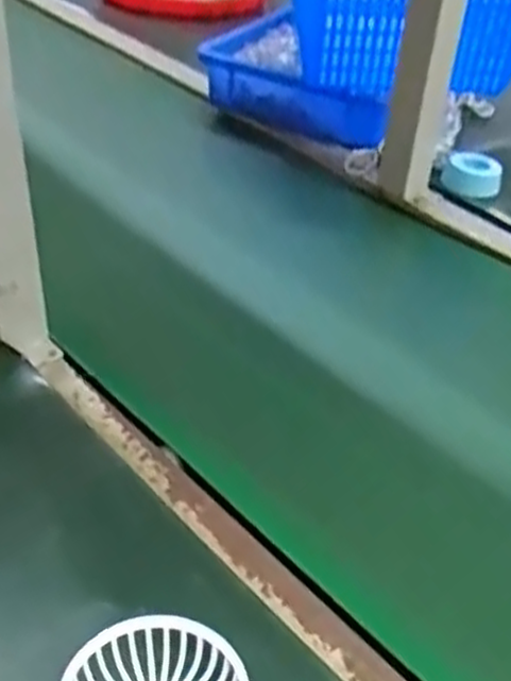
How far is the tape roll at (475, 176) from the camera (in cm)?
84.2
